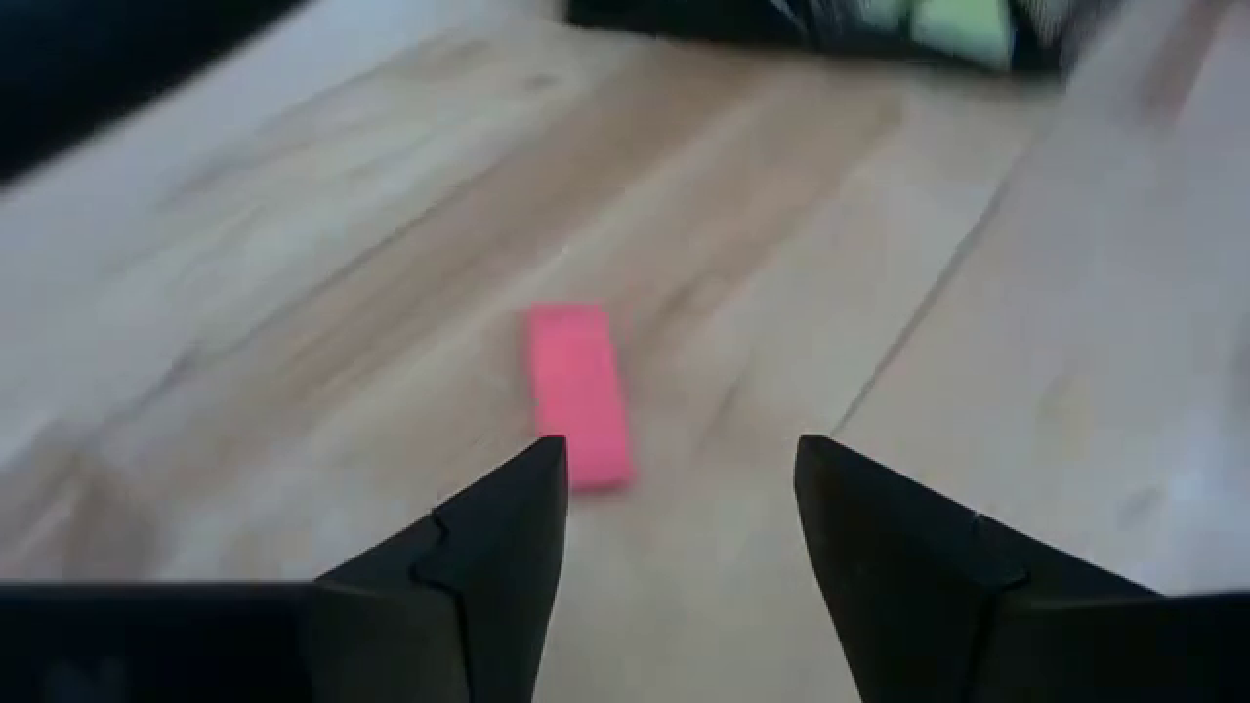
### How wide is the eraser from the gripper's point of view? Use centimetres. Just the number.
2.2

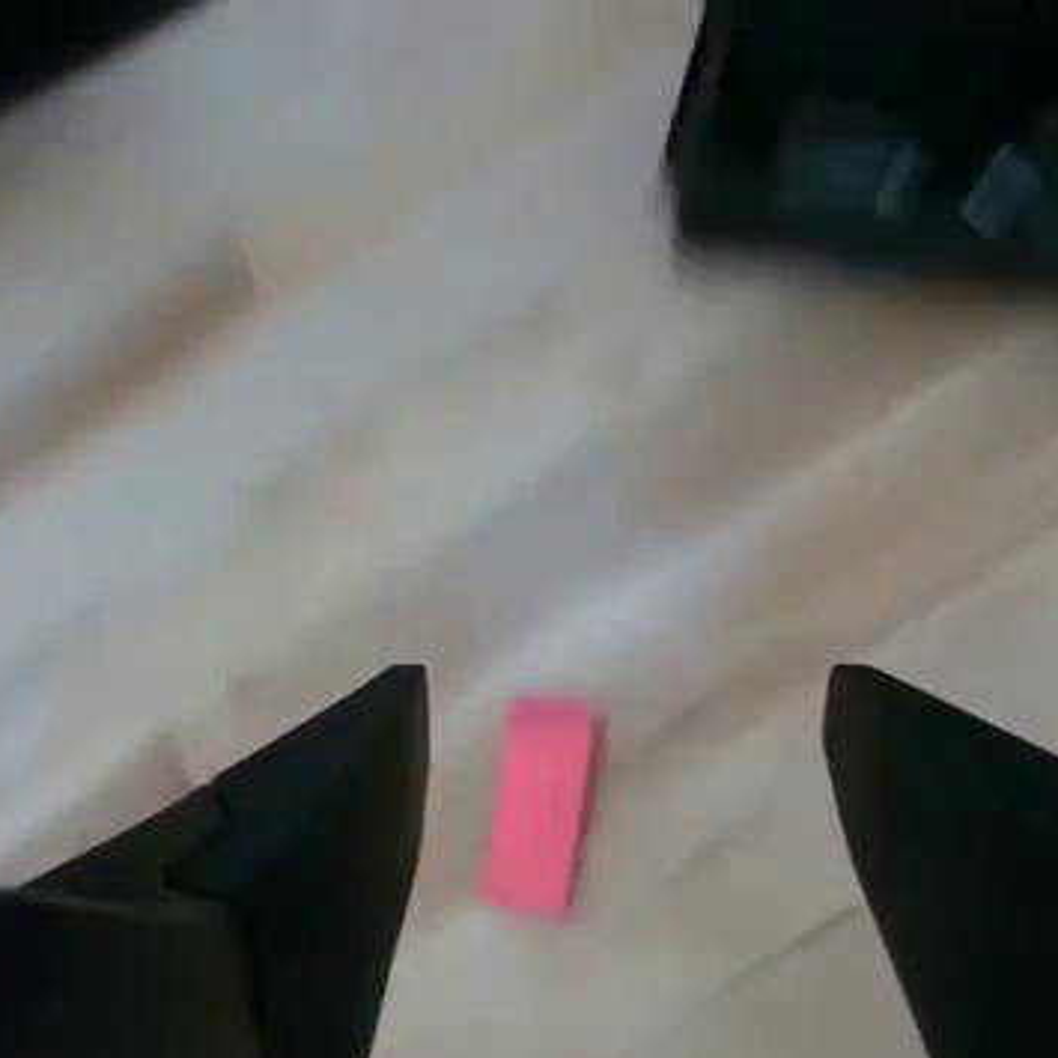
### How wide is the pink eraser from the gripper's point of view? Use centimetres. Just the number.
2.2

